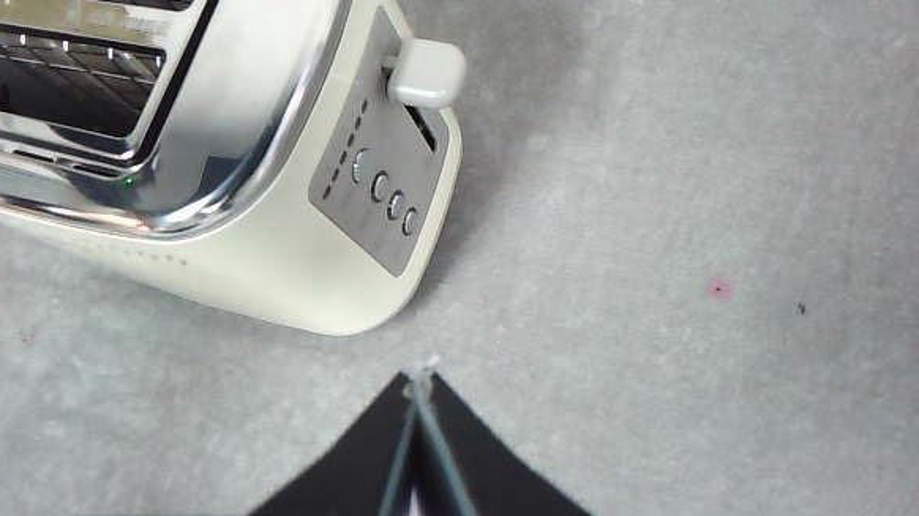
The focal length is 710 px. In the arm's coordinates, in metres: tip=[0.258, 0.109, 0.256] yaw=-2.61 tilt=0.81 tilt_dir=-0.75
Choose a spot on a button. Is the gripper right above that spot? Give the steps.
Button: pixel (397, 205)
Going straight down, the gripper lands at: (570, 506)
Gap right in the picture ~ -0.061 m
Gap up in the picture ~ 0.127 m
Picture right, in the arm's axes = (cos(yaw), sin(yaw)) = (cos(-2.61), sin(-2.61)) = (-0.862, -0.507)
Picture up, in the arm's axes = (-sin(yaw), cos(yaw)) = (0.507, -0.862)
Move = gap right * picture right + gap up * picture up = -0.061 * (-0.862, -0.507) + 0.127 * (0.507, -0.862) = (0.117, -0.079) m
Goal = tip + move = (0.258, 0.109) + (0.117, -0.079) = (0.375, 0.030) m
Length of the move = sqrt(0.117**2 + (-0.079)**2) = 0.141 m
Lined up (within 0.02 m)? 0.141 >= 0.02, so no
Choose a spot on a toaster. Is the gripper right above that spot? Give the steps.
Toaster: pixel (82, 24)
Going straight down, the gripper lands at: (570, 506)
Gap right in the picture ~ -0.158 m
Gap up in the picture ~ 0.169 m
Picture right, in the arm's axes = (cos(yaw), sin(yaw)) = (cos(-2.61), sin(-2.61)) = (-0.862, -0.507)
Picture up, in the arm's axes = (-sin(yaw), cos(yaw)) = (0.507, -0.862)
Move = gap right * picture right + gap up * picture up = -0.158 * (-0.862, -0.507) + 0.169 * (0.507, -0.862) = (0.222, -0.066) m
Goal = tip + move = (0.258, 0.109) + (0.222, -0.066) = (0.480, 0.043) m
Length of the move = sqrt(0.222**2 + (-0.066)**2) = 0.232 m
Lined up (within 0.02 m)? 0.232 >= 0.02, so no
